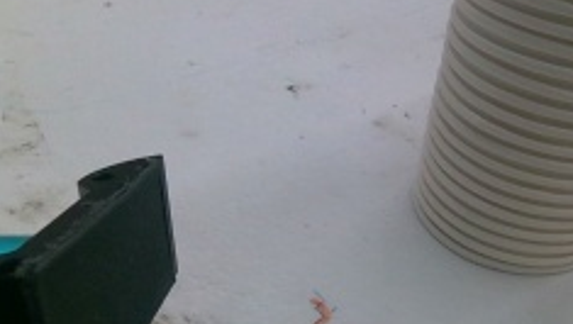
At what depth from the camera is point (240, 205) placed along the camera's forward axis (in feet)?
0.618

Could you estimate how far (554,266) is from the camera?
0.532ft

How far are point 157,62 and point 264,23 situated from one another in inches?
3.29

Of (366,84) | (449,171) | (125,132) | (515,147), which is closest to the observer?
(515,147)

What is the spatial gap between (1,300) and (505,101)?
125 millimetres

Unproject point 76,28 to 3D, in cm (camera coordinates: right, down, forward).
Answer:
(-11.6, -7.5, 31.4)

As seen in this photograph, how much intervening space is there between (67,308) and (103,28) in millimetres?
275

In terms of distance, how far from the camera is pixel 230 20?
337mm

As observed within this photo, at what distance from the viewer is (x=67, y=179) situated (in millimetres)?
197

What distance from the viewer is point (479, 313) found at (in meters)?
0.150

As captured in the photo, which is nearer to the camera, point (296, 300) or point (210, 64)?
point (296, 300)

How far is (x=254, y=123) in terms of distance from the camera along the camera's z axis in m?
0.235

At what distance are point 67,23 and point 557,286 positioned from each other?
29.1cm

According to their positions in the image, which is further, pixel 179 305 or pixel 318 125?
pixel 318 125

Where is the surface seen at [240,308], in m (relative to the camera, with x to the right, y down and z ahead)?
(-0.013, 0.042, 0.152)

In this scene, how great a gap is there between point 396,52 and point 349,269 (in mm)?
178

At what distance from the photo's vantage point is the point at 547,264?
161 millimetres

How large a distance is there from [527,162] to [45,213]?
0.152 metres

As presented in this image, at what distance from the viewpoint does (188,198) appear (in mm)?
191

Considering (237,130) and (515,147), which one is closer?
(515,147)

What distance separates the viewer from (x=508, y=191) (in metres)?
0.151

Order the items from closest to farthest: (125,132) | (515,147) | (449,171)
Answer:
(515,147), (449,171), (125,132)

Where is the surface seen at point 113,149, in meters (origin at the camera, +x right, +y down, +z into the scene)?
(-0.066, -0.005, 0.213)
